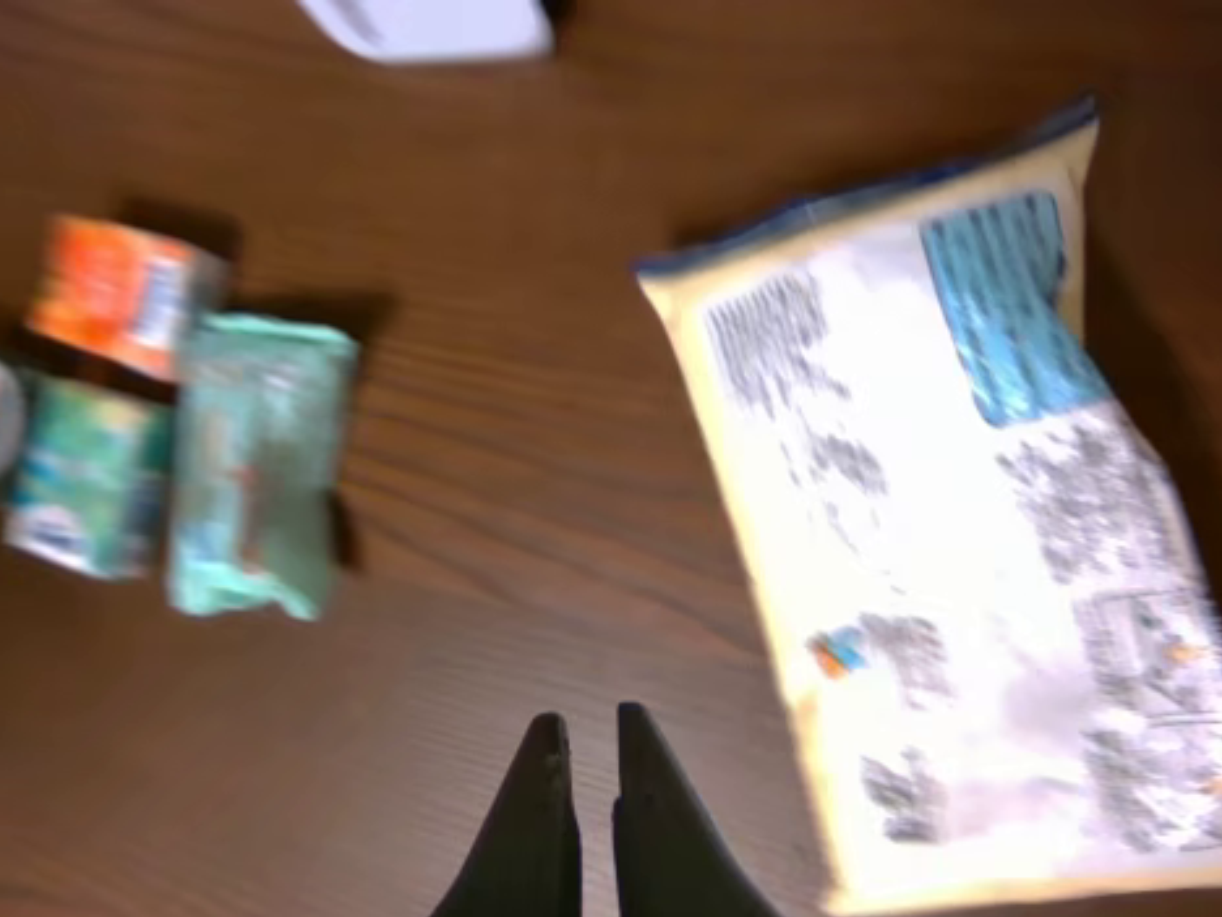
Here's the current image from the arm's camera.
Direction check: does moving the packet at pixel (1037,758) to the snack bag at pixel (134,286) mean going left or right in the image? -> left
quick depth q: does the snack bag at pixel (134,286) need to go farther from the cam or closer to the cam to get to the packet? -> closer
The snack bag at pixel (134,286) narrower than 8 centimetres? Return a boolean. -> true
